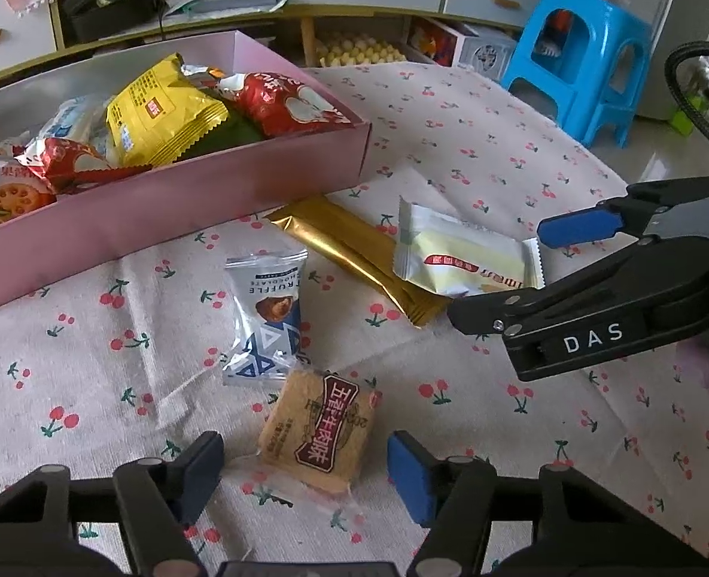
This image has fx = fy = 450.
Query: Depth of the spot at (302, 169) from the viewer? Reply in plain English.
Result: The camera is 23.6 cm from the spot at (302, 169).
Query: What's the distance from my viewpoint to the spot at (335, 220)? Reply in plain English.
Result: Around 23.2 cm.
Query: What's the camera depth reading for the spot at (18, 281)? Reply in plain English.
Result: That's 16.8 cm.
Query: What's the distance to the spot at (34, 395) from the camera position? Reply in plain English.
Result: It's about 14.5 cm away.
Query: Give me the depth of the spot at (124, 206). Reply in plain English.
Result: The camera is 18.3 cm from the spot at (124, 206).
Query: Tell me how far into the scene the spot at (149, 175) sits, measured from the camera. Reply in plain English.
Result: Around 18.1 cm.
